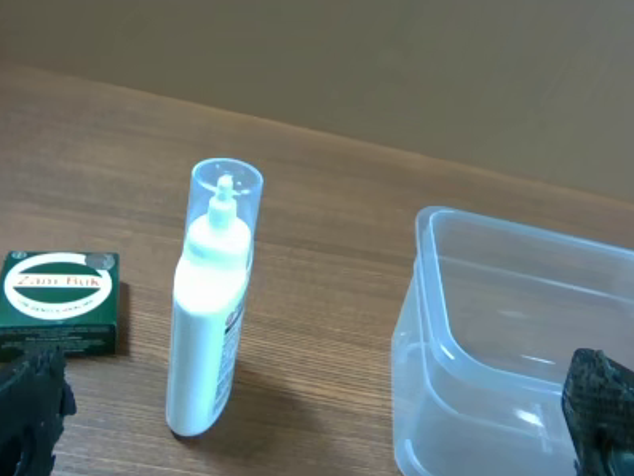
### how far is the bottle away from the gripper tips
Measure in inches.
roughly 4.9 in

### If I'm looking through this camera, how far away is the dark green box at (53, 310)? Measure in inches.
roughly 10.8 in

### how far forward must the claw go to be level with the container at (526, 293)
Measure in inches.
roughly 7.7 in

### how much left or right till im lined up with the dark green box
Measure in inches.
5.5 in left

